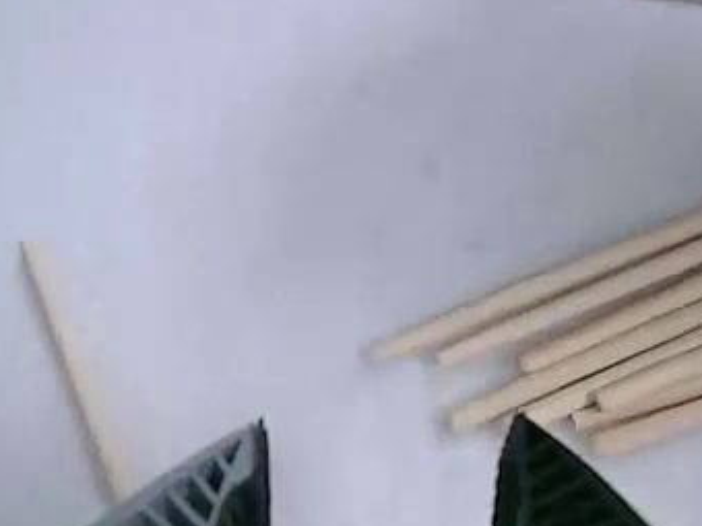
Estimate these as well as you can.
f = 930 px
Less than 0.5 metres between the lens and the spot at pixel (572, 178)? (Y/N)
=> Y.
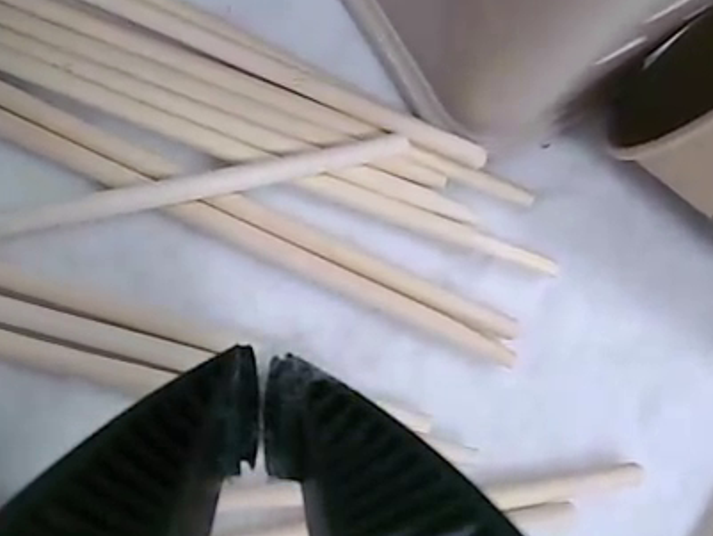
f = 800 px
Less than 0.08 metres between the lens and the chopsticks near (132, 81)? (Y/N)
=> N.
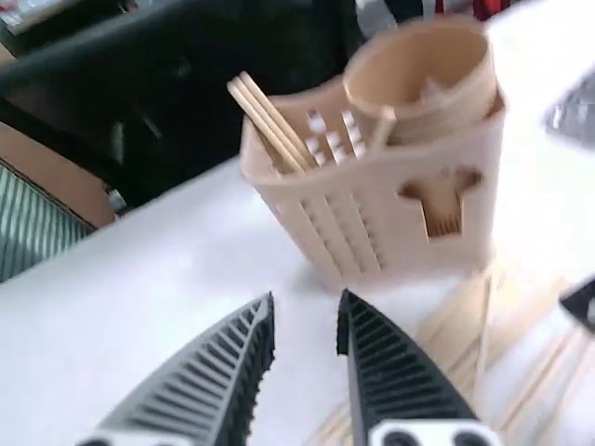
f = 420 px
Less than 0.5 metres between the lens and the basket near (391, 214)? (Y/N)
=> Y.
